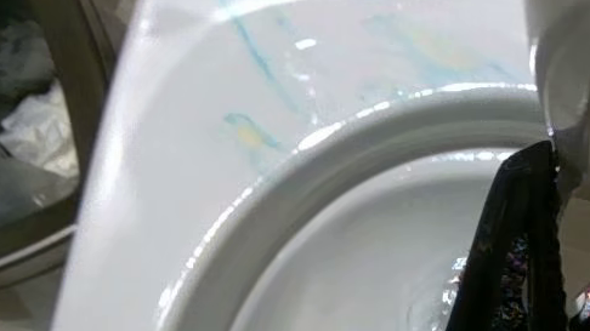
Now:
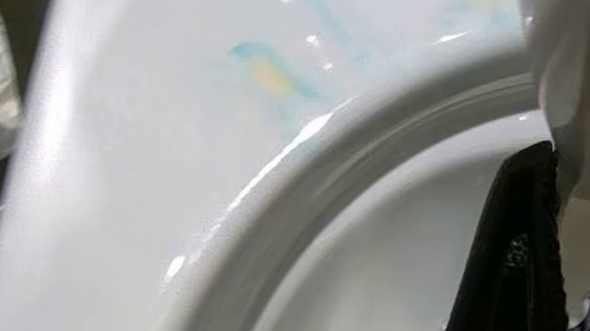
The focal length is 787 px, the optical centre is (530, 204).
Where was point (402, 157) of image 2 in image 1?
[343, 187]
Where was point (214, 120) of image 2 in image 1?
[212, 163]
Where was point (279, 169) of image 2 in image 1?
[254, 193]
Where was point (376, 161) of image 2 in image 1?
[324, 190]
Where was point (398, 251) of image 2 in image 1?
[347, 257]
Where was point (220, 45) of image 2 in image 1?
[216, 115]
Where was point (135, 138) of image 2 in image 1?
[162, 175]
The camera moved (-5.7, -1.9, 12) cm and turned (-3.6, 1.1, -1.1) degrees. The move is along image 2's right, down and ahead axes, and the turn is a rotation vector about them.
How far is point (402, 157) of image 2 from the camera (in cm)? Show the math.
In image 1: (343, 187)
Lens distortion: small
With the camera's turn undone = (343, 187) rotated by (3.6, -1.1, 1.1) degrees = (327, 133)
Shift in x = 327 − 402 = -75 px
Pixels from centre = 327 − 530 = -203 px
Depth = (focal length × move right − pixels from centre × move ahead) ÷ shift = (787 × (-5.7) − (-203) × 12) ÷ (-75) = (-4485.9 − (-2436)) ÷ (-75) = -2049.9 ÷ (-75) = 27.3 cm
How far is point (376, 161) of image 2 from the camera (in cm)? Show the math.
In image 1: (324, 190)
Lens distortion: small
With the camera's turn undone = (324, 190) rotated by (3.6, -1.1, 1.1) degrees = (308, 136)
Shift in x = 308 − 376 = -68 px
Pixels from centre = 308 − 530 = -222 px
Depth = (focal length × move right − pixels from centre × move ahead) ÷ shift = (787 × (-5.7) − (-222) × 12) ÷ (-68) = (-4485.9 − (-2664)) ÷ (-68) = -1821.9 ÷ (-68) = 26.8 cm
